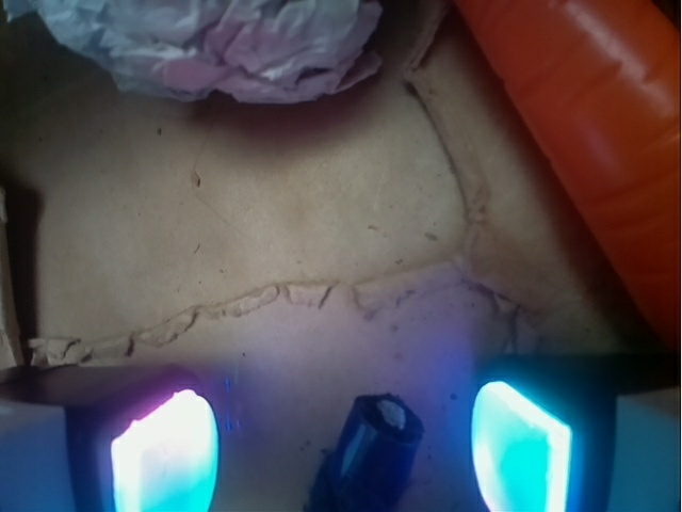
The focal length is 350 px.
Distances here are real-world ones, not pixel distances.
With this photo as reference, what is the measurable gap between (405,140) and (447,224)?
1.8cm

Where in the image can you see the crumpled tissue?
(236,42)

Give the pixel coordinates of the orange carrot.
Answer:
[596, 138]

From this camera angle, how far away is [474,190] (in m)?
0.06

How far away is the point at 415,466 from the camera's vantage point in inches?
2.56

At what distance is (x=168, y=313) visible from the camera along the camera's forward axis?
7.7cm

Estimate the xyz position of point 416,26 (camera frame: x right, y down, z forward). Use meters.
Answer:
(0.019, -0.047, 0.068)

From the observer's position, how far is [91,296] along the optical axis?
8.1 cm

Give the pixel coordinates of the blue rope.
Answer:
[368, 449]

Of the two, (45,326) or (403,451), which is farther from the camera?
(45,326)

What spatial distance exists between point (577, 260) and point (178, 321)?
79 millimetres

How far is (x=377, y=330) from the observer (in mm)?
69

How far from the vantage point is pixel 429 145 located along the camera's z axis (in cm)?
6.7

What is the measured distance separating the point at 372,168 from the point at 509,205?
0.03m

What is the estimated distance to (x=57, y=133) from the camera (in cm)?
8.6

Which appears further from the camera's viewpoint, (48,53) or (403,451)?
(48,53)

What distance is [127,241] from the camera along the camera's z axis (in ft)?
0.26

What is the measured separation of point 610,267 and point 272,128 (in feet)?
0.23

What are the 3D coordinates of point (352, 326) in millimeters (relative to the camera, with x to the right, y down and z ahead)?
(6, 13, 69)
